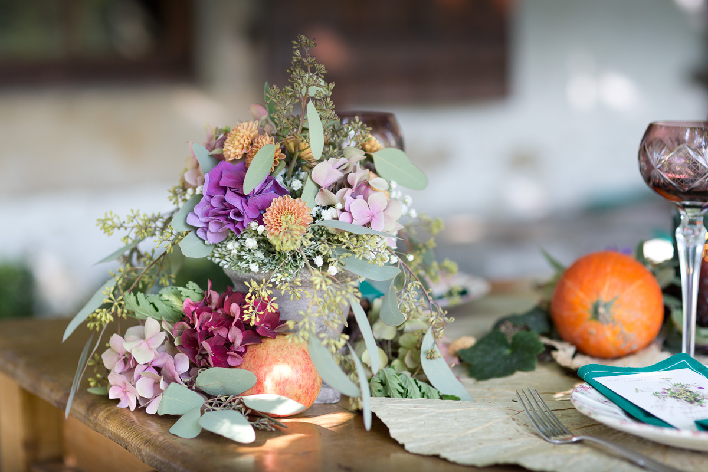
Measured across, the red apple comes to 7.9 centimetres.
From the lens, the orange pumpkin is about 103.1 centimetres away.
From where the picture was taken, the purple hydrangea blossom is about 88.7 centimetres away.
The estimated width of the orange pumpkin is 12.4 centimetres.
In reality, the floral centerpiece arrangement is 40.8 centimetres wide.
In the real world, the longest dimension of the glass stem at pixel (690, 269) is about 15.5 centimetres.
